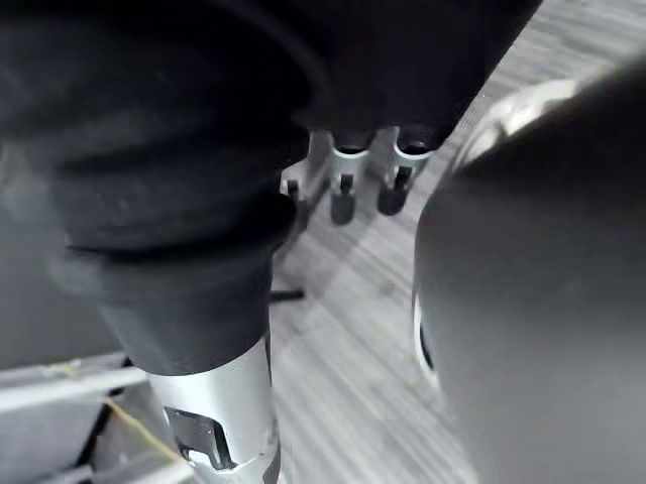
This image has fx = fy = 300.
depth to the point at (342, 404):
74.0 centimeters
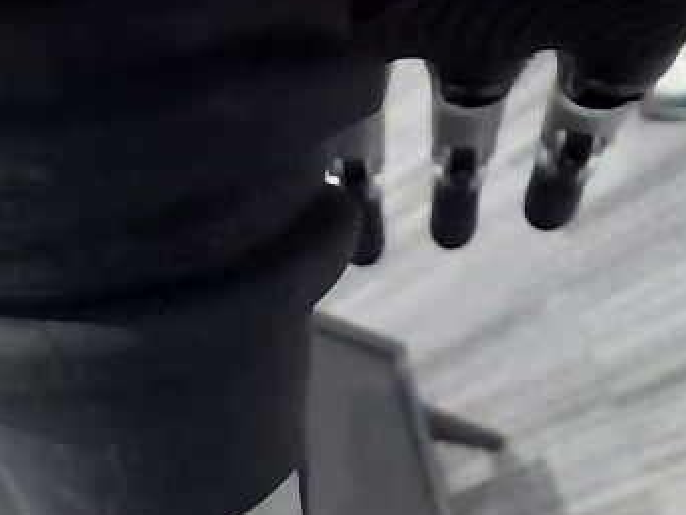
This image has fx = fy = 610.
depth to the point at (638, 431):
59.9 centimeters
